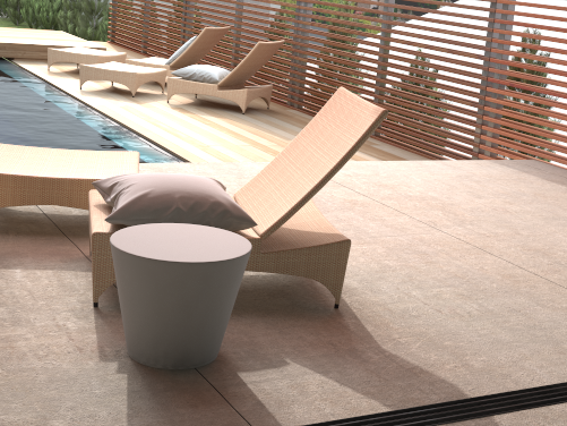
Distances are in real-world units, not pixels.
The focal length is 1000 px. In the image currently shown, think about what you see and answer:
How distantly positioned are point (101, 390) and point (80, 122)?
22.1 ft

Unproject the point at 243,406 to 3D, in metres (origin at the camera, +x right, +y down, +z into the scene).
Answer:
(-0.12, 0.59, 3.17)

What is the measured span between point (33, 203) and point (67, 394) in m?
1.74

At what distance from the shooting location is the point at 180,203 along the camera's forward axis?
3.95 meters

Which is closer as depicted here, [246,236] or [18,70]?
[246,236]

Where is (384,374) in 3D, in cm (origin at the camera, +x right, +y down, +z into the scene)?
(35, 55, 349)

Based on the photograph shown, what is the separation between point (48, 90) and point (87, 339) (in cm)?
846

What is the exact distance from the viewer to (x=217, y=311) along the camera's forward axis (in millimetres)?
3371

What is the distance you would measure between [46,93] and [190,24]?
3809mm

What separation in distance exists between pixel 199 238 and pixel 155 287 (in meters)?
0.30

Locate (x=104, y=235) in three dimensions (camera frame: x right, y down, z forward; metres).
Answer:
(-0.67, 0.08, 3.84)

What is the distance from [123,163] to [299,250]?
1.50m

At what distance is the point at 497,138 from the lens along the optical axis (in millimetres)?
8597

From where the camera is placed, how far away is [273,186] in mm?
4377

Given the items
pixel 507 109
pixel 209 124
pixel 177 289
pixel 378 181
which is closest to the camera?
pixel 177 289

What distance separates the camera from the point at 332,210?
5.77m

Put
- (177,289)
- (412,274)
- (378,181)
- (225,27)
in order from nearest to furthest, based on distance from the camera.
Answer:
(177,289) < (412,274) < (378,181) < (225,27)

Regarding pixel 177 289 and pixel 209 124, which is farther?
pixel 209 124

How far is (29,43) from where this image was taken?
14143 millimetres

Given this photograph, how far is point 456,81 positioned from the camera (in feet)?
29.5

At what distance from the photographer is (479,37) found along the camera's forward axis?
8.67 metres

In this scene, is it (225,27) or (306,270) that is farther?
(225,27)

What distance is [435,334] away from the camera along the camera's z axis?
12.8ft
